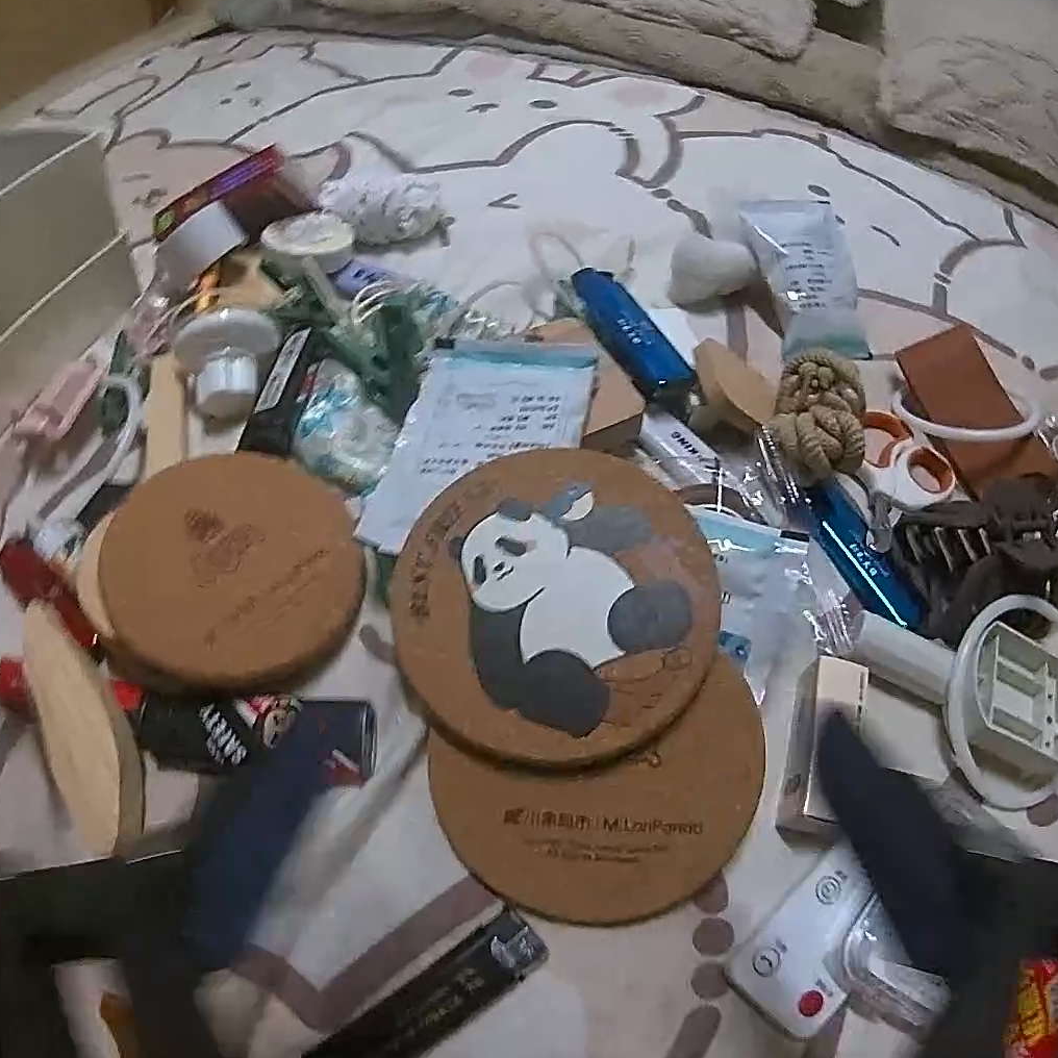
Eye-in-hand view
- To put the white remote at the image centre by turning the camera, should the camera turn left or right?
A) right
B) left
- A) right
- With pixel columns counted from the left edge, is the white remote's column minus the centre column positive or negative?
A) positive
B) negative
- A) positive
